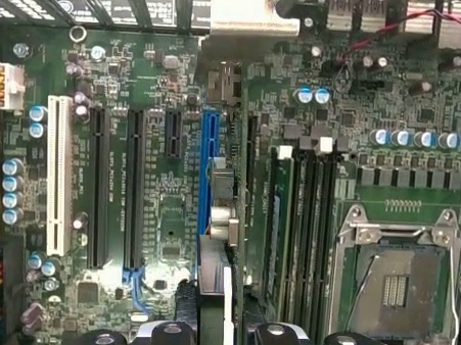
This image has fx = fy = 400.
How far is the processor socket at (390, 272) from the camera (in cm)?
24.7
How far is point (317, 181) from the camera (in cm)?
22.6
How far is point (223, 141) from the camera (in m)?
0.23
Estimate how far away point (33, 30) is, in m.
0.22
